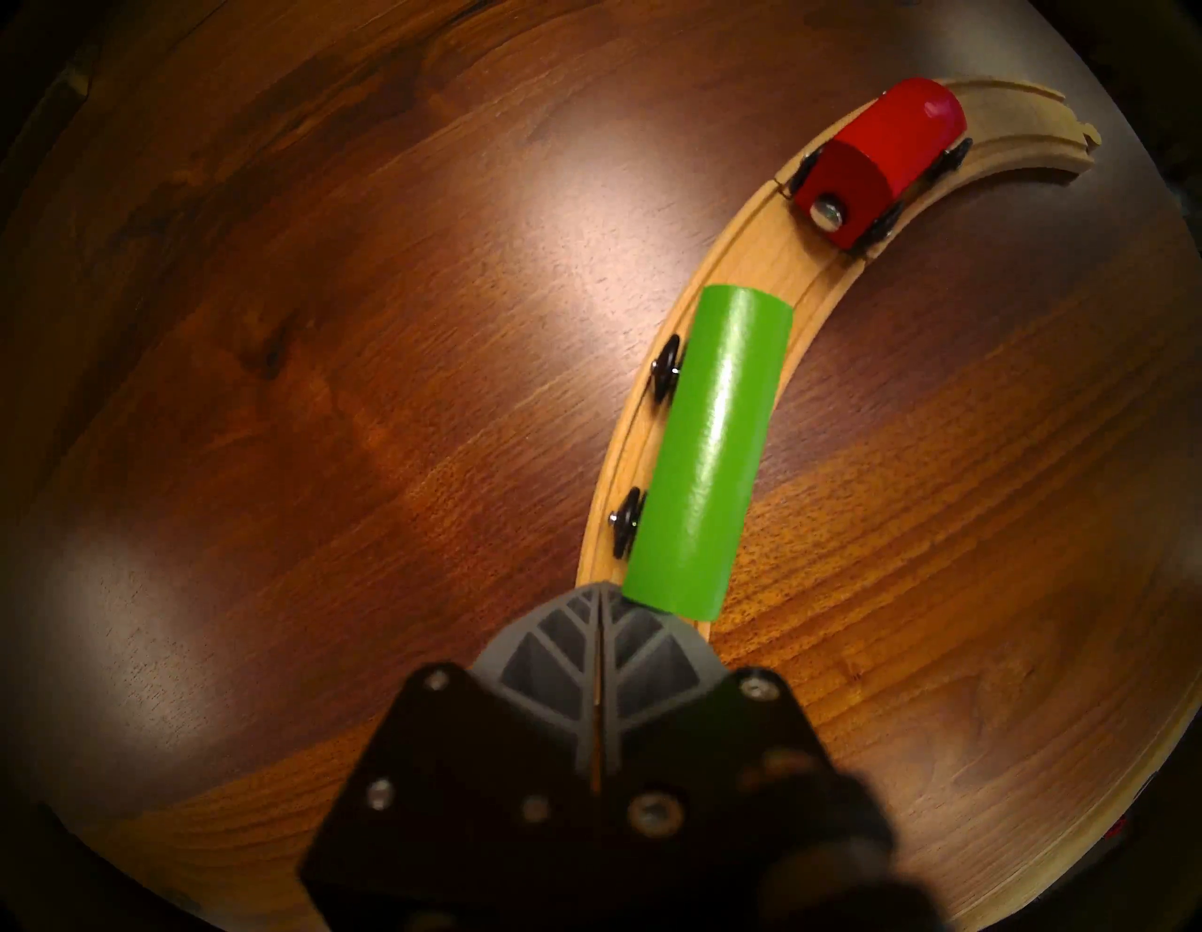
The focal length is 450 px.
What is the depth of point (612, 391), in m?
0.142
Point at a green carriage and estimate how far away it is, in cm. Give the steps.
Position in the image: (708, 448)
Endpoints: (654, 607), (739, 287)
Span in the image = √((739 - 654)² + (607 - 287)²) = 331 px
Actual span ≈ 7.6 cm
Distance from the camera = focal length · actual span / span in the image = 450 · 7.6 / 331 = 10.3 cm
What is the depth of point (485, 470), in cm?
14.4
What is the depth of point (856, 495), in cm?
13.8
